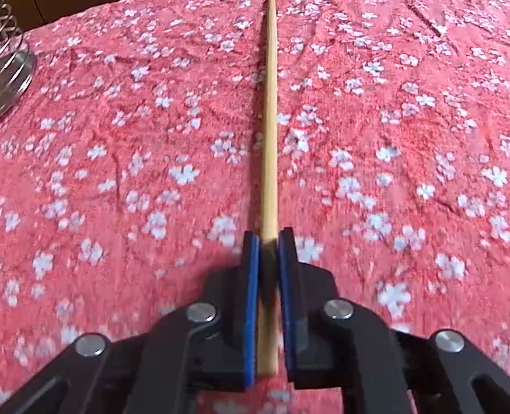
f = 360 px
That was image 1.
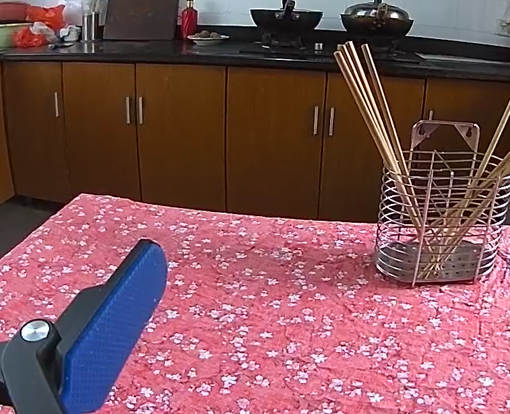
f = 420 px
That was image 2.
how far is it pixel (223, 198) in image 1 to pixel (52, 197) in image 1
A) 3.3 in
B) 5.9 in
A
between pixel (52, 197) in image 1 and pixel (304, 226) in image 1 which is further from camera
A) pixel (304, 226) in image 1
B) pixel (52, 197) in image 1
B
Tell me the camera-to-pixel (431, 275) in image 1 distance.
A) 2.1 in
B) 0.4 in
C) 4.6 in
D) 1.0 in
C
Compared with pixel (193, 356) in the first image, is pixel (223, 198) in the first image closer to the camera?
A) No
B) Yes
A
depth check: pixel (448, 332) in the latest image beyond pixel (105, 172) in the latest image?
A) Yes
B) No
B
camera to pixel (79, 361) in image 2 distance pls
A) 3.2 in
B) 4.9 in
A
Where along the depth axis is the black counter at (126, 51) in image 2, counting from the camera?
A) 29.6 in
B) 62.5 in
B
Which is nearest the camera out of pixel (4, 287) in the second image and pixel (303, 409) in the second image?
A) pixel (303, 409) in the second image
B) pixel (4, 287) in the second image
A
